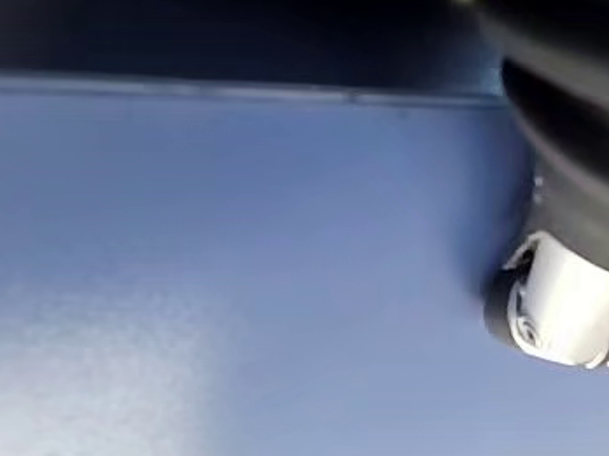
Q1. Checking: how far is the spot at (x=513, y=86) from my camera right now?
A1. ~6.3 cm

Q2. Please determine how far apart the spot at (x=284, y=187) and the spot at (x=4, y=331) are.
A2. ~4.6 cm

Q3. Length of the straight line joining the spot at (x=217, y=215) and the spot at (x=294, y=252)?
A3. ~1.3 cm

